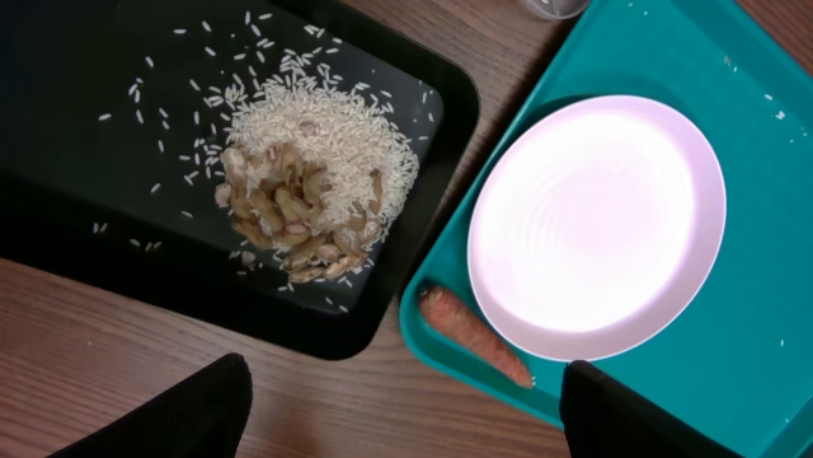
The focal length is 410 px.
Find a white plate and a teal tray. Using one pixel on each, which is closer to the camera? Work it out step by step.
White plate: pixel (597, 223), depth ≈ 28.8 cm
Teal tray: pixel (762, 317), depth ≈ 34.3 cm
Depths: 28.8 < 34.3
Closer to the camera: white plate
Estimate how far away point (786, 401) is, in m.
0.374
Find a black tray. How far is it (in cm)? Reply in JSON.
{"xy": [76, 218], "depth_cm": 24.3}
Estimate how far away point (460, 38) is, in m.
0.248
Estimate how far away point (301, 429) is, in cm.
31.0
